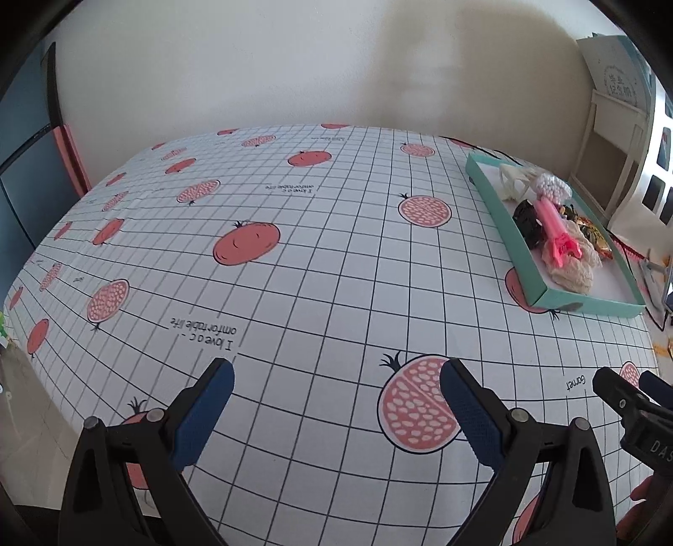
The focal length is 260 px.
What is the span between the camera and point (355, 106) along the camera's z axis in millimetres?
508

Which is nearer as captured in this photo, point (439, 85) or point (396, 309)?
point (396, 309)

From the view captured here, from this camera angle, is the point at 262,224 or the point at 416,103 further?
the point at 416,103

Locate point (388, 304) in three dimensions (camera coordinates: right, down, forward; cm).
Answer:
(4.0, 1.2, 19.1)

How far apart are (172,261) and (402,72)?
58.9 cm

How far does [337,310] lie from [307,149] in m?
0.332

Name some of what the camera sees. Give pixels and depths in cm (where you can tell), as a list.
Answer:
- shallow teal tray (517, 248): 20.7 cm
- pink clip (555, 227)

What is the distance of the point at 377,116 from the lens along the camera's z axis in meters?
0.518

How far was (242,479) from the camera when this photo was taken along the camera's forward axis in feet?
0.372

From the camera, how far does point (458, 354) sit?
16.3cm

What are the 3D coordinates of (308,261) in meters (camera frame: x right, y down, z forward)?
(-0.023, -0.023, 0.221)

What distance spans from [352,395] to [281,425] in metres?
0.047

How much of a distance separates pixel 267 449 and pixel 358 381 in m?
0.071

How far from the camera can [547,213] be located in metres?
0.214

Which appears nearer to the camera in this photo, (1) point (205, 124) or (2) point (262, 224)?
(2) point (262, 224)

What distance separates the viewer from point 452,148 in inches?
16.53

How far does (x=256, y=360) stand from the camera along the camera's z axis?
0.164 metres

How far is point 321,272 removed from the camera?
8.38 inches
